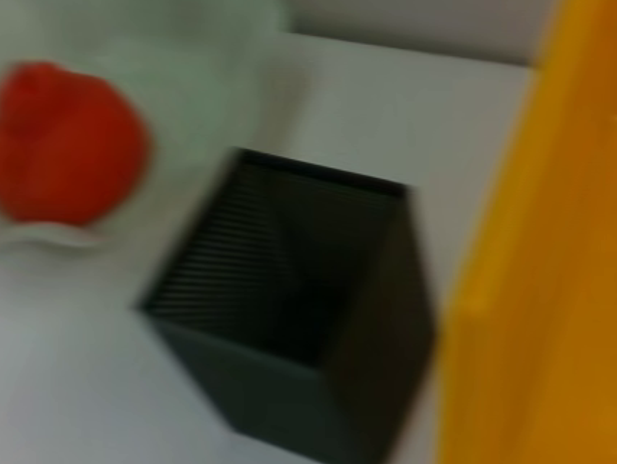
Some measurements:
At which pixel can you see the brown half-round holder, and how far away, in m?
The camera can't see the brown half-round holder from here.
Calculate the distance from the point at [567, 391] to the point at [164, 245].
I'd say 0.209 m.
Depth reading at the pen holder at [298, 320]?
It's roughly 0.396 m from the lens.
